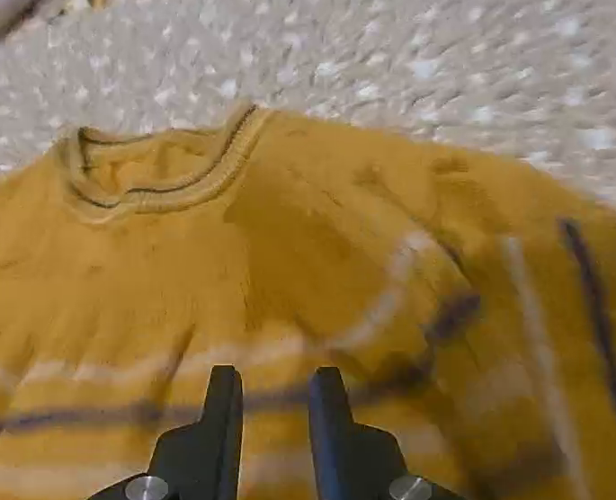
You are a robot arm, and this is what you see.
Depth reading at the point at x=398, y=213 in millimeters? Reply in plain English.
Maybe 194 mm.
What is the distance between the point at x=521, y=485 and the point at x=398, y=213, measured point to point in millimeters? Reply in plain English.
Somewhere around 102 mm.
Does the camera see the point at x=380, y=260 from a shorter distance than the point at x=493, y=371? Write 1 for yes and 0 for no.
0
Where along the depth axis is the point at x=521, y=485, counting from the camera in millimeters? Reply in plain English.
Roughly 137 mm.
